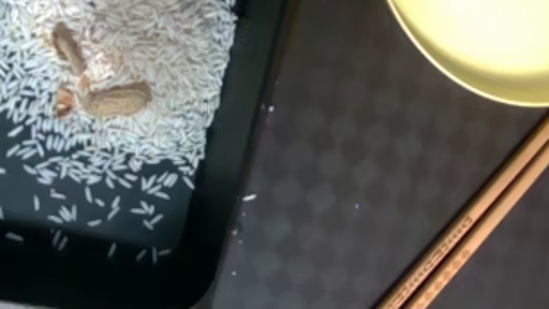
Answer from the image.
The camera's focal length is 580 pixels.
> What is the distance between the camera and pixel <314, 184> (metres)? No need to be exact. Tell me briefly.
0.28 m or so.
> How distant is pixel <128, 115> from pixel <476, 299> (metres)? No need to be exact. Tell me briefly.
Approximately 0.21 m.
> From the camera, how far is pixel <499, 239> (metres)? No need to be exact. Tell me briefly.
Maybe 0.31 m.
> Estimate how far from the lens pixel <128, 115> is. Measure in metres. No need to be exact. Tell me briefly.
About 0.25 m.
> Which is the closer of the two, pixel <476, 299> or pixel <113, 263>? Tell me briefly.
Pixel <113, 263> is closest.
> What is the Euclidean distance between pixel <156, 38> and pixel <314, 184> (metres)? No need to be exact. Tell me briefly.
Roughly 0.10 m in a straight line.
